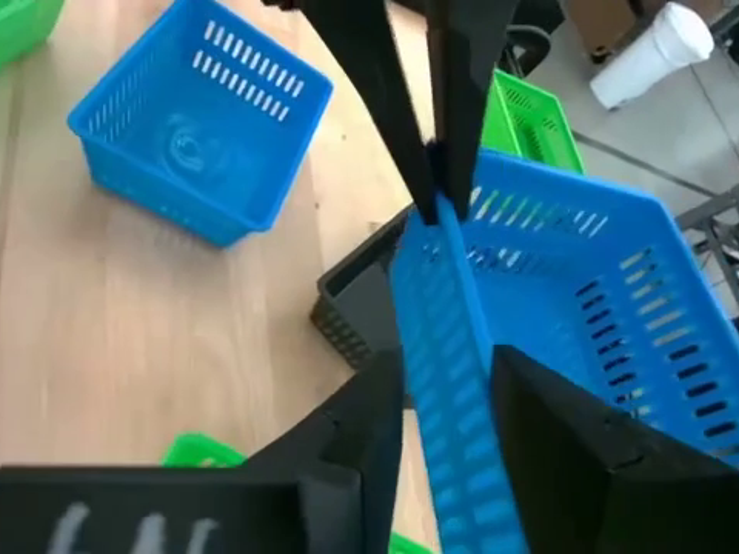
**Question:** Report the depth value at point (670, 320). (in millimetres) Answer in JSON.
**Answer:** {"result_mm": 180}

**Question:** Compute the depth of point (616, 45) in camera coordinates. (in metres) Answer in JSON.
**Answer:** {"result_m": 3.349}

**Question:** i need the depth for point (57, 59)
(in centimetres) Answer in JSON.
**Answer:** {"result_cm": 32.6}

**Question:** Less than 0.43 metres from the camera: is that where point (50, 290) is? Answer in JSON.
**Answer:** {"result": true}

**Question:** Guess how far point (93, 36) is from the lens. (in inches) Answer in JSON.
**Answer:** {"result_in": 13.7}

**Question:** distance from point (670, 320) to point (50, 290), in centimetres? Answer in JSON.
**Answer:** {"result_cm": 29.3}

